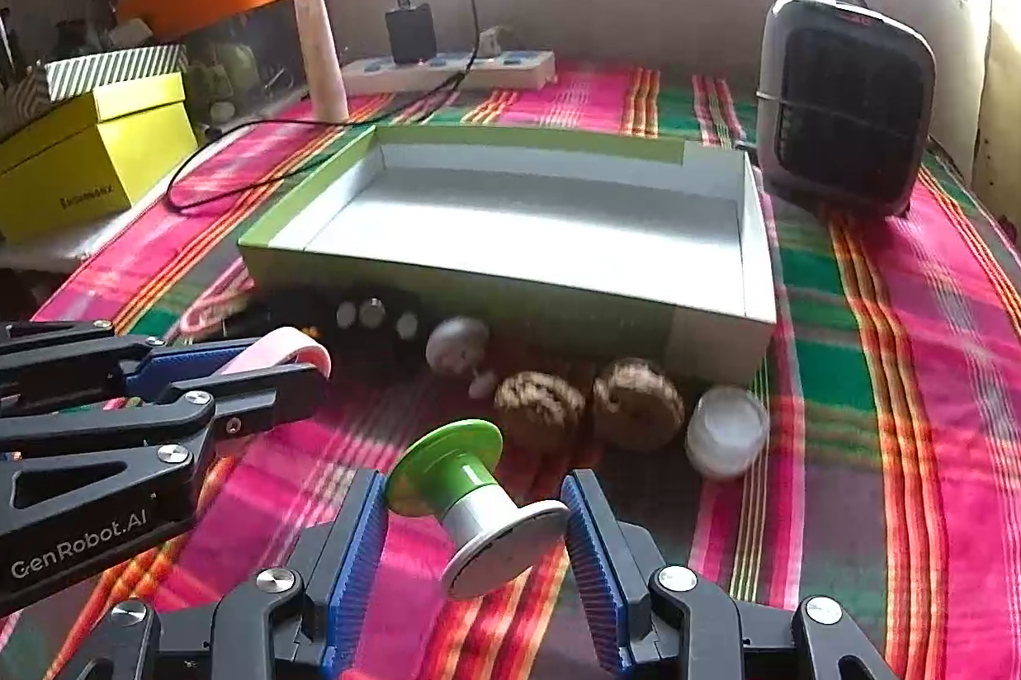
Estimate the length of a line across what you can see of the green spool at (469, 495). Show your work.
Actual size ≈ 3.8 cm
Endpoints: (427, 434), (522, 573)
Size in pixels = sqrt((522 - 427)^2 + (573 - 434)^2) = 168 px
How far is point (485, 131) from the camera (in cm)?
29.8
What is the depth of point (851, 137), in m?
0.222
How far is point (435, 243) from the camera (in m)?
0.266
